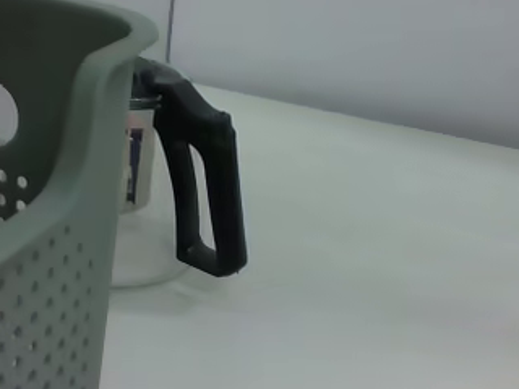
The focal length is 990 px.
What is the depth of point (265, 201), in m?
0.708
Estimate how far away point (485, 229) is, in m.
0.698
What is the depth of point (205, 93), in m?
0.936
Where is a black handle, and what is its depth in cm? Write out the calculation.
Pixel: (187, 120)
Endpoints: (179, 73), (224, 276)
Size in the image = sqrt((224 - 179)^2 + (276 - 73)^2) = 208 px
Actual size: about 11.4 cm
Distance from the camera = focal length * actual size / size in the image = 990 * 11.4 / 208 = 54.3 cm
